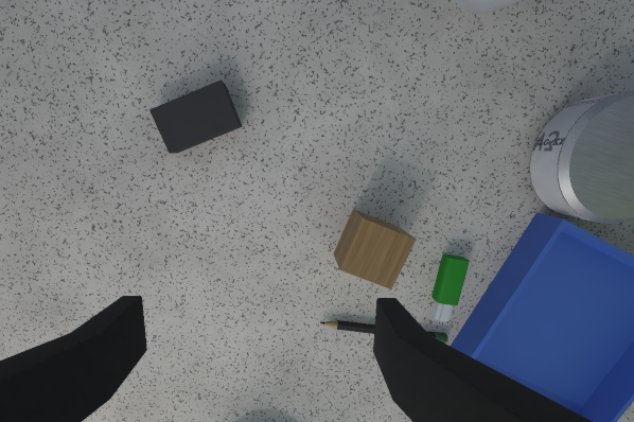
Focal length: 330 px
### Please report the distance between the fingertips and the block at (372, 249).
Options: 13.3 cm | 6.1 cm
13.3 cm

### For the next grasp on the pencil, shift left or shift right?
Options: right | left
right

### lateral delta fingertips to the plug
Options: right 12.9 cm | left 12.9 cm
right 12.9 cm

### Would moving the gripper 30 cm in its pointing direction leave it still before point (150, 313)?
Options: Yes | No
No

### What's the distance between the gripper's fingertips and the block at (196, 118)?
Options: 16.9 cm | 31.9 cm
16.9 cm

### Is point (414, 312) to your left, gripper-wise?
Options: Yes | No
No

